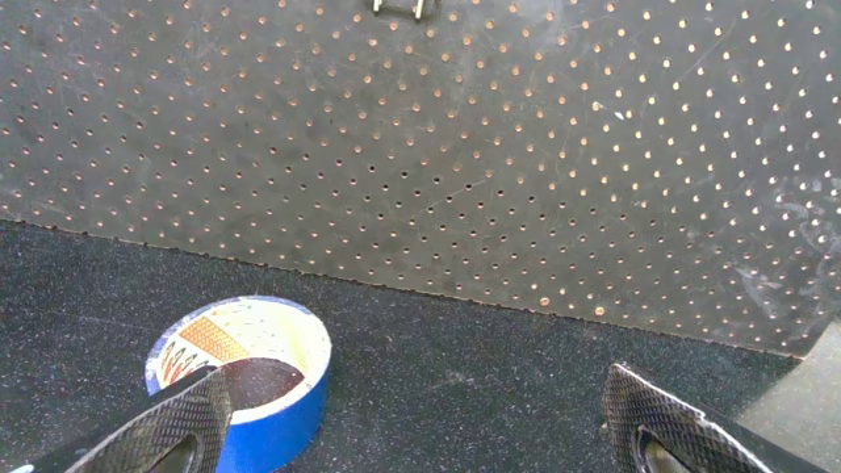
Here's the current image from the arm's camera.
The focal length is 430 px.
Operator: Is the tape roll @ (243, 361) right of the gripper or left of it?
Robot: Left
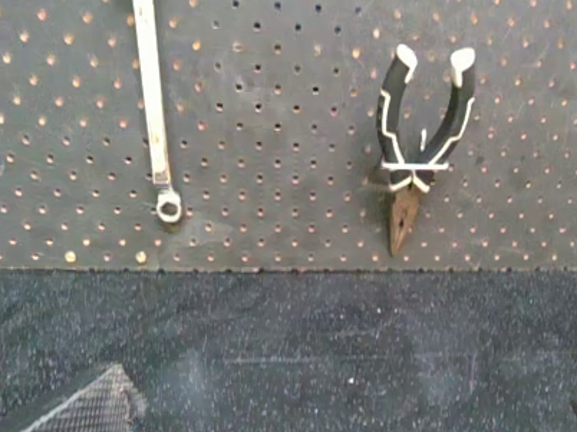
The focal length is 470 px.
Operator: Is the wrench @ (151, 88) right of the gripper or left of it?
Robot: Left
